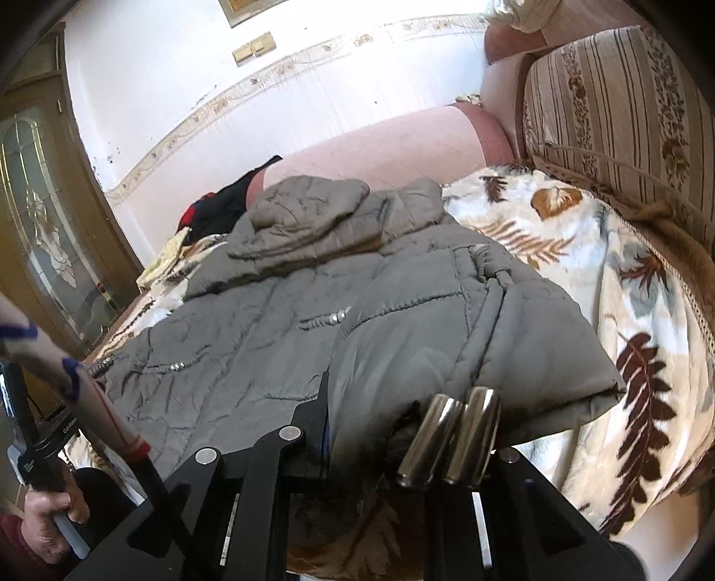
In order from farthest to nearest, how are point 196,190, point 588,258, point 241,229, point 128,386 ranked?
point 196,190
point 241,229
point 128,386
point 588,258

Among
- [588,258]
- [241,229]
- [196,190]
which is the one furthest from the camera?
[196,190]

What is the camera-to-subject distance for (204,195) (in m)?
0.979

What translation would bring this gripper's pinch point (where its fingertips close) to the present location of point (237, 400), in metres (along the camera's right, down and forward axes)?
(-0.098, 0.040, 0.076)

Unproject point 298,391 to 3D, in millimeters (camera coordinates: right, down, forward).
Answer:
(-41, 61, 196)

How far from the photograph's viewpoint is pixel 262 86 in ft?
2.390

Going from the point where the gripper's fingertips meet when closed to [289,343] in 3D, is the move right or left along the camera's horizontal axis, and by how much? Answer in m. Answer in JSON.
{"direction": "left", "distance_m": 0.062}

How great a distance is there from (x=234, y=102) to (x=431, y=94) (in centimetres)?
73.3

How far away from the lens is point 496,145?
56.7cm

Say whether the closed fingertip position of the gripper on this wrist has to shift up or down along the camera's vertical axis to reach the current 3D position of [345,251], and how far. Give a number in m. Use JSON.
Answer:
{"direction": "up", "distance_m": 0.115}

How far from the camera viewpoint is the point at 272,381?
213mm

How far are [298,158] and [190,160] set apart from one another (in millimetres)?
604

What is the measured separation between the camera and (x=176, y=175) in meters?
0.941

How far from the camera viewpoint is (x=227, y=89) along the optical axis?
28.53 inches

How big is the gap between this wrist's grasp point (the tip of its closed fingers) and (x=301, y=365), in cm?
10.1

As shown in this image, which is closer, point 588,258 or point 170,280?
point 588,258

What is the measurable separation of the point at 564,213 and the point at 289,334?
16.65 inches

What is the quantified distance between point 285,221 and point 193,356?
234 millimetres

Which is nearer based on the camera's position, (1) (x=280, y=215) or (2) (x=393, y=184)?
(1) (x=280, y=215)

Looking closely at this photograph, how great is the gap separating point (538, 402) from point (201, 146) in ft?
4.176

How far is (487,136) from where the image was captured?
56.3 cm

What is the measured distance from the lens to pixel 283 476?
2.53 inches

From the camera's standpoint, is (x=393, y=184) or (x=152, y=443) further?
(x=393, y=184)

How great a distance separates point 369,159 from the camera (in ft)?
2.104

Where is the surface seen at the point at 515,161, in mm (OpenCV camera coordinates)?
(441, -404, 577)

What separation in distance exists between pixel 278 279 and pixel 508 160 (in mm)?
664

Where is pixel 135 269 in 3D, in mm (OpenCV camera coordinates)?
(-1154, -210, 1106)
